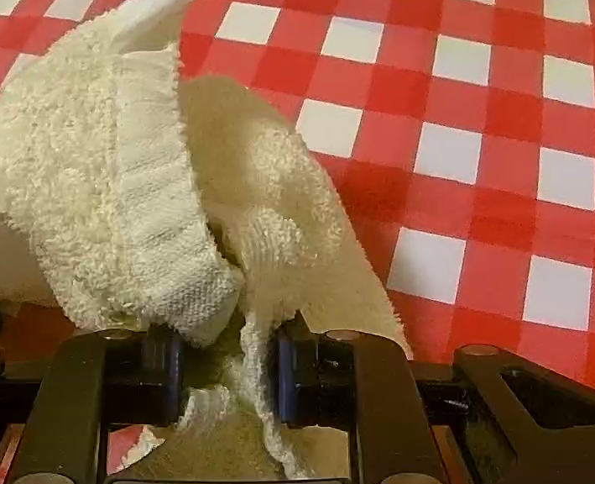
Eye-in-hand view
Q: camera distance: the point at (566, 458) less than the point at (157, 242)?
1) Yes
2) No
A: 1
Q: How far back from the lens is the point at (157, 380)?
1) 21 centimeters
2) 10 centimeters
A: 2
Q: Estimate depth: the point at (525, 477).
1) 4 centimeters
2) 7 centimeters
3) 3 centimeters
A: 2
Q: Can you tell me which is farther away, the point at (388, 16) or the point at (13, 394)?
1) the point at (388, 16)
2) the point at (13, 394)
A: 1
